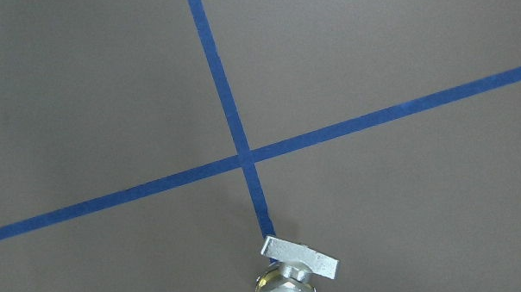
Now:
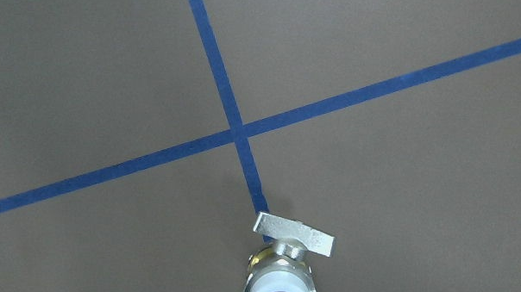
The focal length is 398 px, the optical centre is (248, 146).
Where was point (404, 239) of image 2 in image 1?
[406, 261]
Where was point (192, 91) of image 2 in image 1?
[201, 118]
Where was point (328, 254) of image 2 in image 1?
[332, 277]
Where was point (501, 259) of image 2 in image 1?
[500, 281]
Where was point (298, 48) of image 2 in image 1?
[302, 77]
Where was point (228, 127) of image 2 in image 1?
[235, 152]
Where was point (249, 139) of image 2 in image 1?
[256, 164]
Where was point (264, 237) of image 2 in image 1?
[271, 259]
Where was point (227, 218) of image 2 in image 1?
[235, 240]
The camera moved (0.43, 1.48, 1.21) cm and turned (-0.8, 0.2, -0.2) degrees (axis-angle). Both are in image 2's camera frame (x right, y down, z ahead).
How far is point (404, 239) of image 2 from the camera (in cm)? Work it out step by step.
Same point in image 1: (406, 261)
Lens distortion: small
Without the rotation = (406, 261) rotated by (0.8, -0.2, 0.2) degrees = (403, 255)
Parallax in y = 255 - 239 = 16 px
Pixels from centre = 255 - 146 = 109 px
Depth = (focal length * move down - pixels from centre * move ahead) / parallax = (398 * 1.48 - 109 * 1.21) / 16 = (589.04 - 131.89) / 16 = 457.15 / 16 = 28.6 cm
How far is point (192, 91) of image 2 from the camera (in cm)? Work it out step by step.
Same point in image 1: (201, 118)
Lens distortion: small
Without the rotation = (201, 118) rotated by (0.8, -0.2, 0.2) degrees = (200, 112)
Parallax in y = 112 - 91 = 21 px
Pixels from centre = 112 - 146 = -34 px
Depth = (focal length * move down - pixels from centre * move ahead) / parallax = (398 * 1.48 - (-34) * 1.21) / 21 = (589.04 - (-41.14)) / 21 = 630.18 / 21 = 30.0 cm
